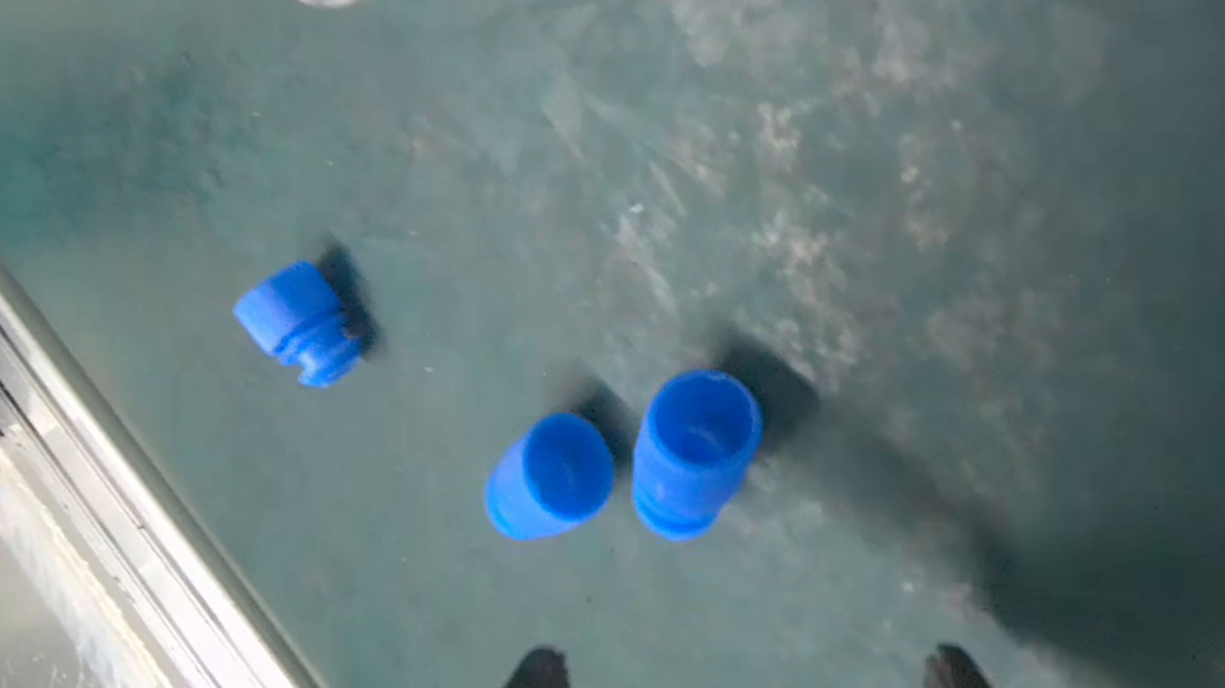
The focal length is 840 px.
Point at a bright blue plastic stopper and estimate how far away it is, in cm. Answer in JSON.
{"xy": [555, 478], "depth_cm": 12.4}
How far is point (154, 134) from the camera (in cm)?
19.1
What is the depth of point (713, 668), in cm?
13.6
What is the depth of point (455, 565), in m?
0.169
